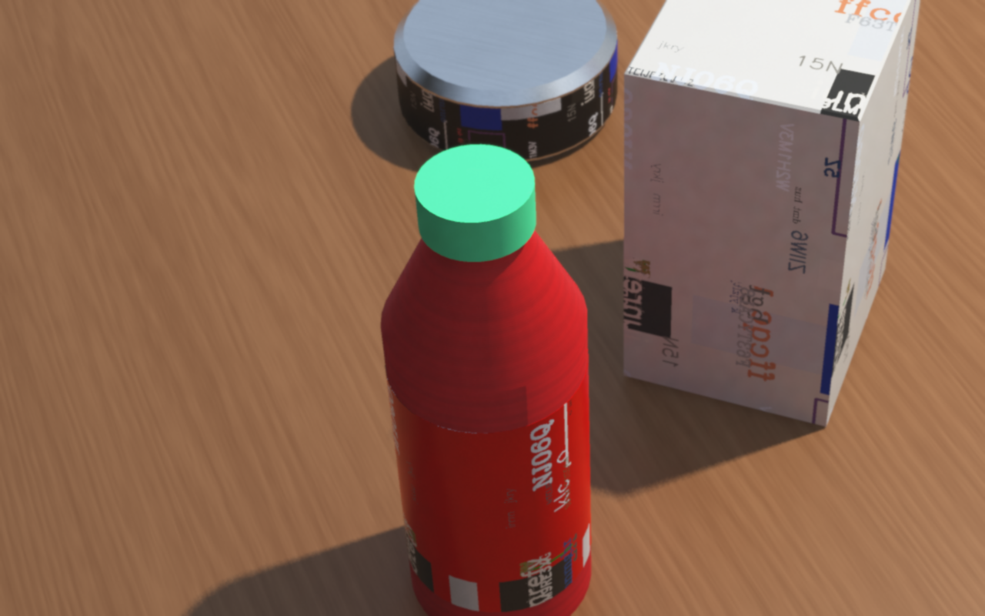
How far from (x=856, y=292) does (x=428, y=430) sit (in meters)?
0.174

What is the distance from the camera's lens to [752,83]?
1.788ft

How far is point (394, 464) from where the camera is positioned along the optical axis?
24.28 inches

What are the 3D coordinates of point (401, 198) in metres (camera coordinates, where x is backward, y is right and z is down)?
(-0.711, -0.034, -0.041)

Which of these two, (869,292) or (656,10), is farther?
(656,10)

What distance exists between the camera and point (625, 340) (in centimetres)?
62.8

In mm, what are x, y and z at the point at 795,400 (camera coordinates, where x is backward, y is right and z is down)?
(-616, 97, 30)

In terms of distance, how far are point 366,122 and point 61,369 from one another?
163 millimetres

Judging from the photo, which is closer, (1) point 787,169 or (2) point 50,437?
(1) point 787,169

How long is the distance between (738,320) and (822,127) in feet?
0.280

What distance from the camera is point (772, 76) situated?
54.7 cm

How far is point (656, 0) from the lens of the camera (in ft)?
2.605

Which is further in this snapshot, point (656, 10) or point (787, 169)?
point (656, 10)

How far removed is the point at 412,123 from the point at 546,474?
0.245m

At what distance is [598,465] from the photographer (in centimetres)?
61.2

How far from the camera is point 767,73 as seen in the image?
1.798 ft

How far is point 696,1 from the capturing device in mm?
575
